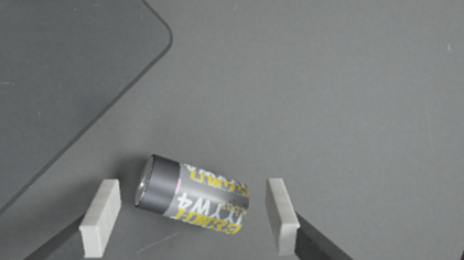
**Question:** The gripper tips — how far from the phone?
[A] 337 millimetres
[B] 90 millimetres
[C] 46 millimetres
[D] 174 millimetres
**Answer:** B

**Question:** Estimate depth: the battery.
[A] 266 millimetres
[B] 156 millimetres
**Answer:** B

**Question:** How distant is the spot at pixel (462, 34) from the gripper fingertips?
[A] 348 millimetres
[B] 220 millimetres
**Answer:** B

